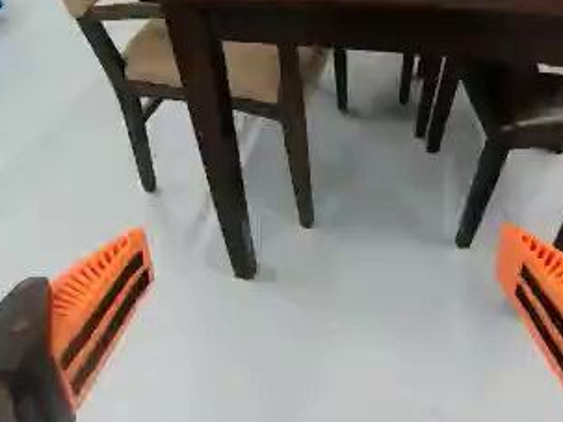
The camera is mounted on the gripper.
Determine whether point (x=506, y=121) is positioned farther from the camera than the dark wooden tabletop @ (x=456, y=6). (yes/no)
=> Yes.
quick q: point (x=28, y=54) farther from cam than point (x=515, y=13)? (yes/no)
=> Yes.
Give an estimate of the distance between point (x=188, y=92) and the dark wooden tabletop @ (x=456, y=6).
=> About 397 mm.
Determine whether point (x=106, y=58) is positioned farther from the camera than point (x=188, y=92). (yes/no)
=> Yes.
